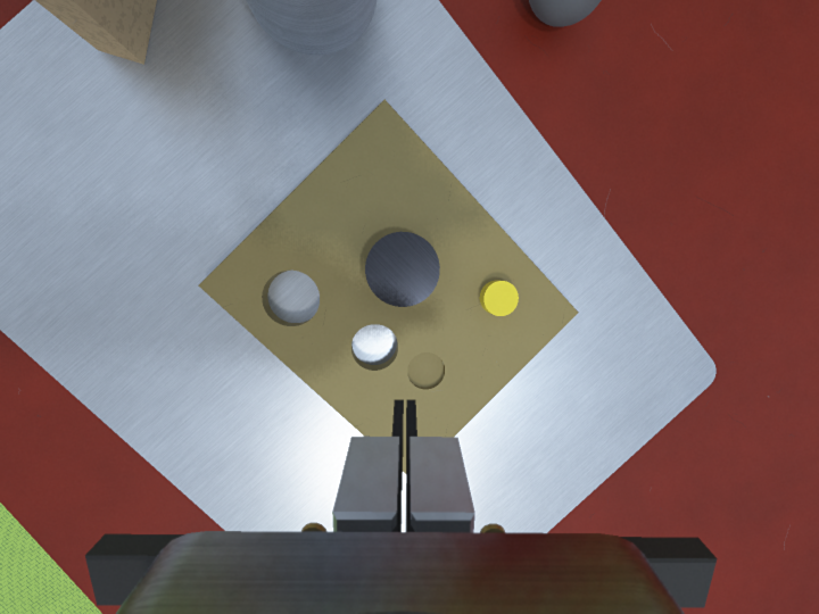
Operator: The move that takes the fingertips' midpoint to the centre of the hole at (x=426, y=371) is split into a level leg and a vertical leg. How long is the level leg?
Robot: 0.024 meters
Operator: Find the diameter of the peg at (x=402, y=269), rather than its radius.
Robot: 0.041 meters
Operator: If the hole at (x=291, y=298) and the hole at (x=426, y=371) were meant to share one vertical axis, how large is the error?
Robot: 0.090 meters
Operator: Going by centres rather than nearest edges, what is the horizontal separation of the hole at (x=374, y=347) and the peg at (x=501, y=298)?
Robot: 0.079 meters
